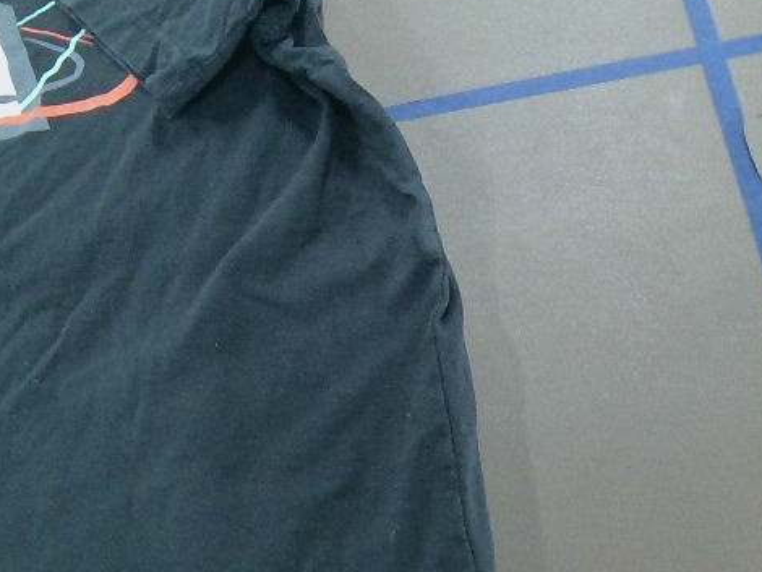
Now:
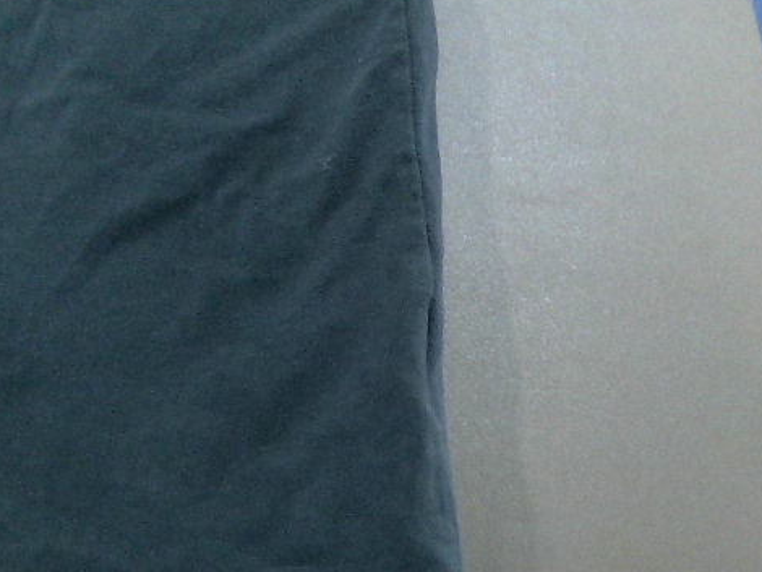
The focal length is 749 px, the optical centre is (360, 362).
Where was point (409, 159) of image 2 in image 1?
[461, 541]
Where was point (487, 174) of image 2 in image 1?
[534, 519]
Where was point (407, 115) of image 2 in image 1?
[455, 487]
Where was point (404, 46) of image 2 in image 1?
[444, 417]
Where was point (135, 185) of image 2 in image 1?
[238, 568]
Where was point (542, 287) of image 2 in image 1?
out of view
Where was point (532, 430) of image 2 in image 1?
out of view
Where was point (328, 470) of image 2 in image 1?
out of view
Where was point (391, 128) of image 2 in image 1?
[443, 499]
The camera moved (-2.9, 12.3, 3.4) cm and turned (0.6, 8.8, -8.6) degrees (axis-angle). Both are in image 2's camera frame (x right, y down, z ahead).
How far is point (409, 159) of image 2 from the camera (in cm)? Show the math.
Same point in image 1: (461, 541)
Lens distortion: small
With the camera's turn undone = (461, 541) rotated by (-0.6, -8.8, 8.6) degrees = (318, 553)
Parallax in y = 553 - 159 = 394 px
Pixels from centre = 553 - 362 = 191 px
Depth = (focal length * move down - pixels from centre * move ahead) / parallax = (749 * 12.3 - 191 * 3.4) / 394 = (9212.7 - 649.4) / 394 = 8563.3 / 394 = 21.7 cm
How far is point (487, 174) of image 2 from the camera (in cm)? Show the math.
Same point in image 1: (534, 519)
Lens distortion: small
With the camera's turn undone = (534, 519) rotated by (-0.6, -8.8, 8.6) degrees = (391, 539)
Parallax in y = 539 - 174 = 365 px
Pixels from centre = 539 - 362 = 177 px
Depth = (focal length * move down - pixels from centre * move ahead) / parallax = (749 * 12.3 - 177 * 3.4) / 365 = (9212.7 - 601.8) / 365 = 8610.9 / 365 = 23.6 cm
